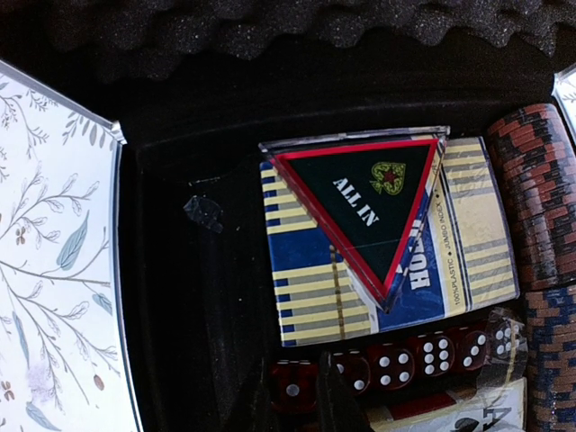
> I'd like the distance from the camera to pixel (492, 47). [centimetres]
Approx. 9.3 centimetres.
> distance pixel (181, 81) and pixel (312, 31)
[centimetres]
Approx. 4.9 centimetres.
> Any idea how far pixel (284, 51) is from pixel (309, 97) (centimetres)?
Approx. 2.0 centimetres.
> Pixel (181, 81) is how far from the camera (centimetres)?
Approx. 9.9 centimetres.
> From this vantage point, how far off is pixel (312, 31) (centimetres)?
Approx. 9.1 centimetres.
> Do you think pixel (99, 232) or pixel (309, 97) is closer to the camera?
Pixel (309, 97).
> Estimate depth: pixel (348, 345). [centimetres]
Approx. 9.6 centimetres.
> Tell me the distance from the viewpoint to pixel (284, 51). [centimetres]
Approx. 9.8 centimetres.
